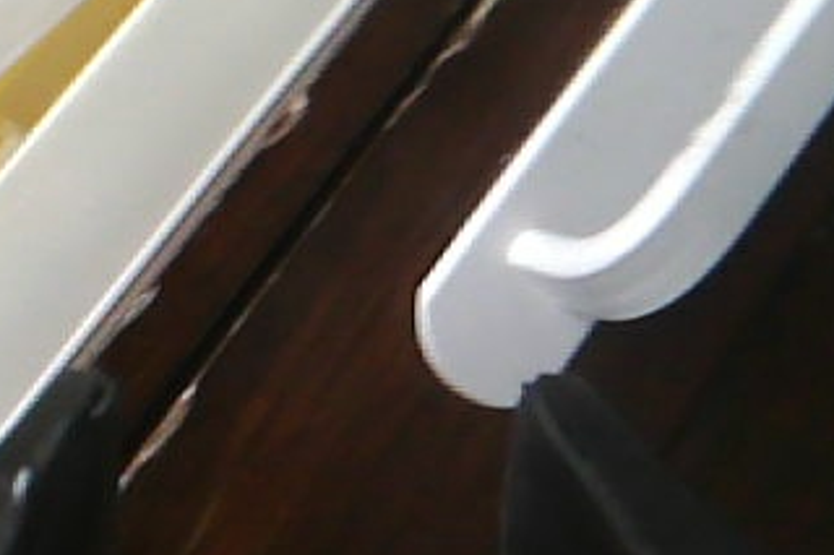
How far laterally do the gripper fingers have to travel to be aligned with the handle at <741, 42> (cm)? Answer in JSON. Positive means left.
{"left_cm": -7.6}
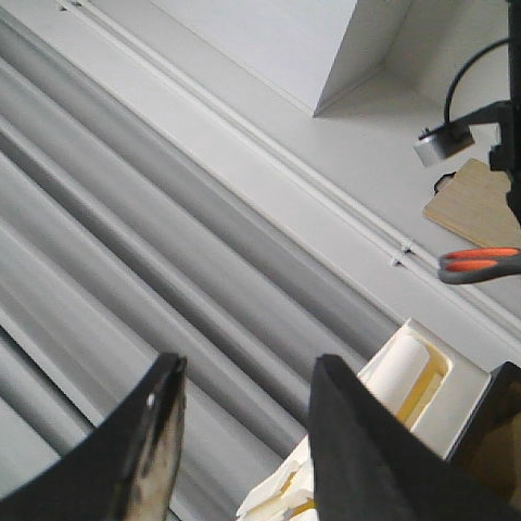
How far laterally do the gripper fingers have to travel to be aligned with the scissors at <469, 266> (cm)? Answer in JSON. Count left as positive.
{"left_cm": -19.3}
